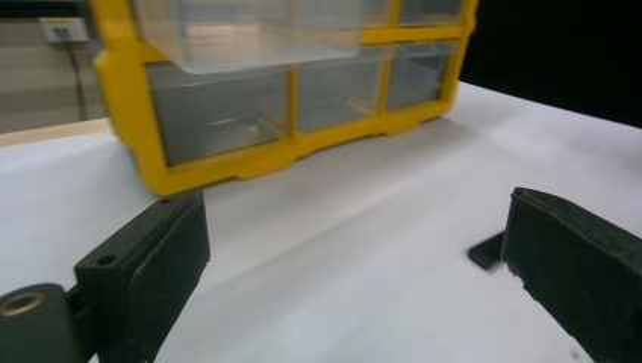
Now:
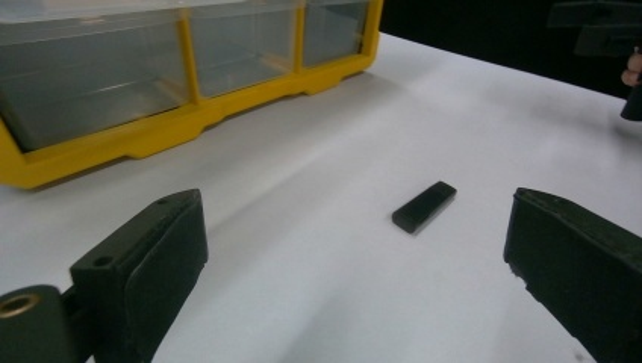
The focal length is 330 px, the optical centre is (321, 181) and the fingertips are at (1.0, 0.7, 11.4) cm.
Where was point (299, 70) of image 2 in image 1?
[381, 113]
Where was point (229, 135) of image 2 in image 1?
[317, 166]
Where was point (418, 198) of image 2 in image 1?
[496, 238]
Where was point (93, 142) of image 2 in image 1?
[211, 163]
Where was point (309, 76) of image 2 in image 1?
[390, 119]
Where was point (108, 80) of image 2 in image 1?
[224, 115]
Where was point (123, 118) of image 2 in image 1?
[233, 146]
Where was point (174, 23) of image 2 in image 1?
[285, 72]
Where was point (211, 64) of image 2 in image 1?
[303, 105]
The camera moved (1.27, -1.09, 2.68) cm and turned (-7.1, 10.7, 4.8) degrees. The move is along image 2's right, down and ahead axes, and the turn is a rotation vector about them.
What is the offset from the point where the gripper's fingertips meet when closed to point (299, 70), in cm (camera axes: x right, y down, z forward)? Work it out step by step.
Same point in image 1: (381, 113)
Lens distortion: small
Corrected for the turn = (381, 113) rotated by (7.1, -10.7, -4.8) degrees = (312, 68)
Shift in x = 312 − 299 = 13 px
Pixels from centre = 312 − 321 = -9 px
Depth = (focal length × move right − pixels from centre × move ahead) / shift = (330 × 1.27 − (-9) × 2.68) / 13 = (419.1 − (-24.12)) / 13 = 443.22 / 13 = 34.1 cm
Right of the camera = (x − centre x) × depth / focal length = (299 − 321) × 34.1 / 330 = -2.3 cm
Down from the camera = (y − centre y) × depth / focal length = (70 − 181) × 34.1 / 330 = -11.5 cm
From the fingertips = (right, down, depth) − fingertips = (-2.3, -11.5, 34.1) − (1.0, 0.7, 11.4) = (-3.3, -12.2, 22.7) cm
Would closing now pinch that exact spot? no
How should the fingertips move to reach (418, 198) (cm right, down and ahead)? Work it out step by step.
Same point in image 1: (496, 238)
Lens distortion: small
Corrected for the turn = (496, 238) rotated by (7.1, -10.7, -4.8) degrees = (424, 183)
Shift in y = 183 − 198 = -15 px
Pixels from centre = 183 − 181 = 2 px
Depth = (focal length × move down − pixels from centre × move ahead) / shift = (330 × (-1.09) − 2 × 2.68) / (-15) = (-359.7 − 5.36) / (-15) = -365.06 / (-15) = 24.3 cm
Right of the camera = (x − centre x) × depth / focal length = (418 − 321) × 24.3 / 330 = 7.1 cm
Down from the camera = (y − centre y) × depth / focal length = (198 − 181) × 24.3 / 330 = 1.3 cm
From the fingertips = (right, down, depth) − fingertips = (7.1, 1.3, 24.3) − (1.0, 0.7, 11.4) = (6.1, 0.6, 12.9) cm
Would closing now pinch that exact spot? no
